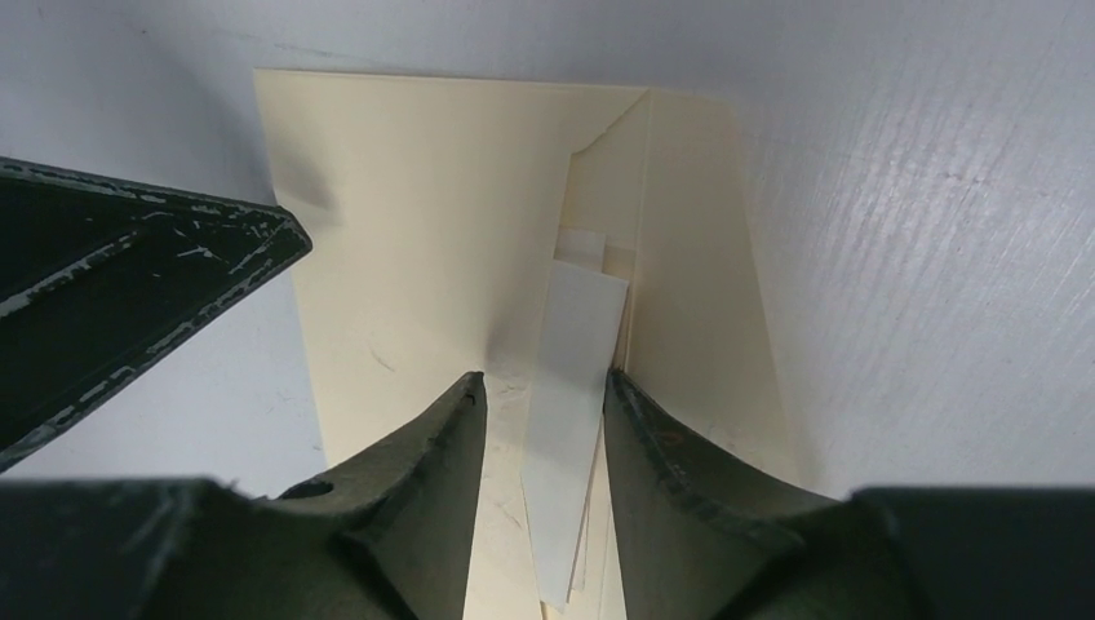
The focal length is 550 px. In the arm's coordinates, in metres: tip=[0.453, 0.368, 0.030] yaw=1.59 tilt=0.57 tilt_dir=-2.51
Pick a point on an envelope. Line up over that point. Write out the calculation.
Envelope: at (435, 173)
Spot straight below the gripper: (550, 367)
Gap right in the image ≈ -0.031 m
Gap up in the image ≈ 0.052 m
Image right, in the arm's axes = (cos(yaw), sin(yaw)) = (cos(1.59), sin(1.59)) = (-0.019, 1.000)
Image up, in the arm's axes = (-sin(yaw), cos(yaw)) = (-1.000, -0.019)
Move = gap right × image right + gap up × image up = -0.031 × (-0.019, 1.000) + 0.052 × (-1.000, -0.019) = (-0.051, -0.032) m
New position = tip + move = (0.453, 0.368) + (-0.051, -0.032) = (0.402, 0.336) m
Distance to move = √((-0.051)² + (-0.032)²) = 0.060 m
Lined up already (within 0.02 m)? 0.060 ≥ 0.02, so no
